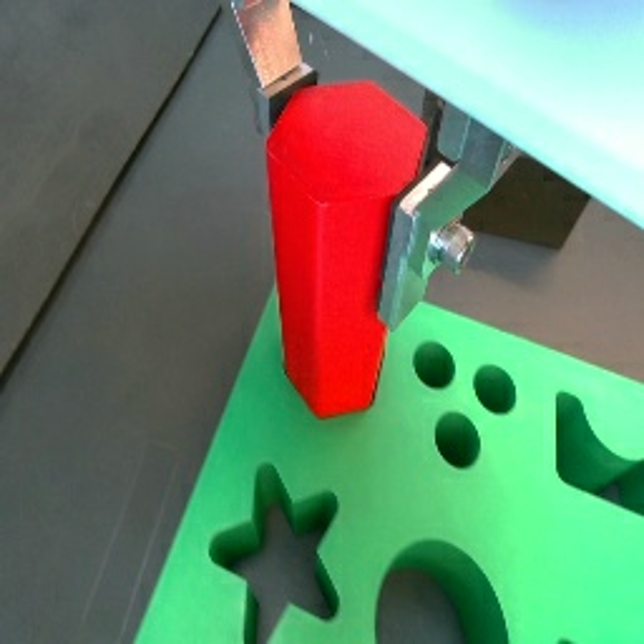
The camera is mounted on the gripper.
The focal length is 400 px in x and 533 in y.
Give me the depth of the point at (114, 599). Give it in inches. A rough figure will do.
Relative to the camera, the point at (114, 599) sits at a depth of 8 inches.
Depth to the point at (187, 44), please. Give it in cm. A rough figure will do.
The depth of the point at (187, 44) is 42 centimetres.
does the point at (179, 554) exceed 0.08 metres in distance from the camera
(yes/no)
Yes.
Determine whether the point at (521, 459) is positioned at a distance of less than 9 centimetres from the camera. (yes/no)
No.
